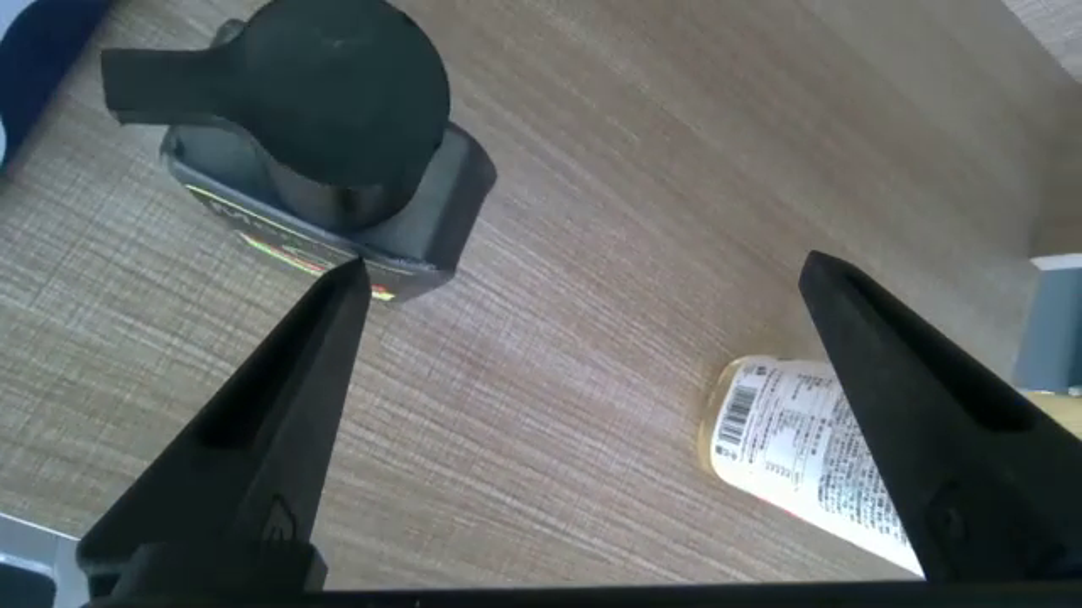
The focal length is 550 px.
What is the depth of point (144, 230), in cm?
18.2
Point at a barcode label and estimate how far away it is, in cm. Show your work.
Location: (734, 421)
Opposite edges: (727, 443), (745, 387)
Apparent size = sqrt((745 - 727)^2 + (443 - 387)^2) = 59 px
Actual size ≈ 2.6 cm
Distance = focal length * actual size / apparent size = 550 * 2.6 / 59 = 24.2 cm
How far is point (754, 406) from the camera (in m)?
0.23
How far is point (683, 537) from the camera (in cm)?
25.9
